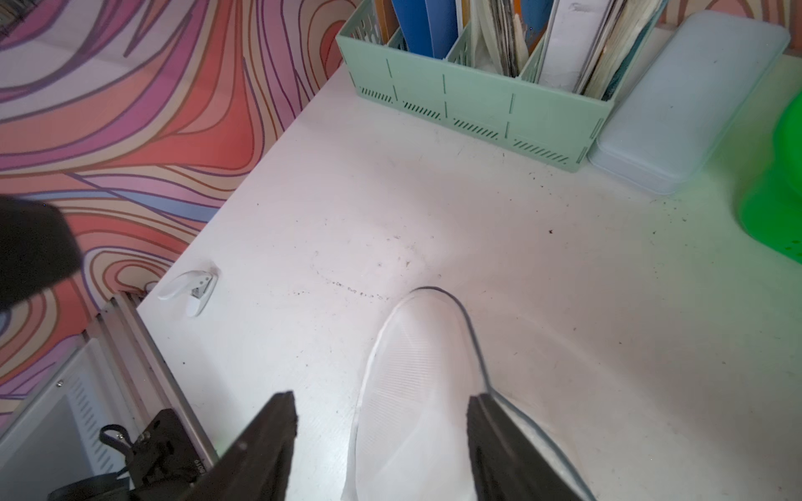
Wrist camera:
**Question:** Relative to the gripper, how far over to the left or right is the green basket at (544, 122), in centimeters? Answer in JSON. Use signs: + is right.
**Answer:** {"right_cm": 15.8}

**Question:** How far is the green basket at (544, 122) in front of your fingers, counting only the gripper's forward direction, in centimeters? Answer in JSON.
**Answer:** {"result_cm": 25.1}

